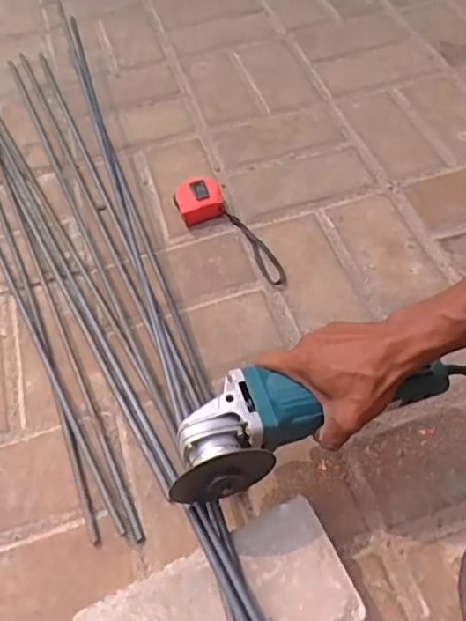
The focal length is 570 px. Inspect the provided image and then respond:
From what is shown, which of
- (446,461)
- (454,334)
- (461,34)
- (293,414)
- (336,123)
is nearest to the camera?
(454,334)

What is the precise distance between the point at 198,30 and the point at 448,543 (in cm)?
95.5

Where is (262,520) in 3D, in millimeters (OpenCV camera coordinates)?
(25, 174, 480)

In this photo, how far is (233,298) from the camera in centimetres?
68.9

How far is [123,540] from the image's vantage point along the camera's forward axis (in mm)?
534

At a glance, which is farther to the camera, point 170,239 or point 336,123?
point 336,123

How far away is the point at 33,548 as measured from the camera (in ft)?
1.773

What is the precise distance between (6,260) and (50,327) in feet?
0.451

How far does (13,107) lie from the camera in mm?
954

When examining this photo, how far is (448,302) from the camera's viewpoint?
43.2 cm

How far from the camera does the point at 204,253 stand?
0.736 meters

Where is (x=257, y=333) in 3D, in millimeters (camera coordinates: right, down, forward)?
(28, 26, 657)

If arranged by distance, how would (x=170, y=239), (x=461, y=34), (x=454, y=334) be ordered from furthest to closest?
(x=461, y=34), (x=170, y=239), (x=454, y=334)

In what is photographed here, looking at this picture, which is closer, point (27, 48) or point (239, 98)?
point (239, 98)

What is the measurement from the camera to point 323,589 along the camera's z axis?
447mm

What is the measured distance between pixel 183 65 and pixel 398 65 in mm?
371

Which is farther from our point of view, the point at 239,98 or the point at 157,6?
the point at 157,6

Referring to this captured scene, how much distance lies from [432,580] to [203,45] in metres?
0.921

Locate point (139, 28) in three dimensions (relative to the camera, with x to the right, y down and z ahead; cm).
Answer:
(-17.9, -54.1, 107.8)

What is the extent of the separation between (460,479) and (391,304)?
0.689ft

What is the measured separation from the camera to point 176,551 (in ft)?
1.729

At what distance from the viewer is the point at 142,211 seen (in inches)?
31.23

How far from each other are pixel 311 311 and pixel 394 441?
0.182 metres
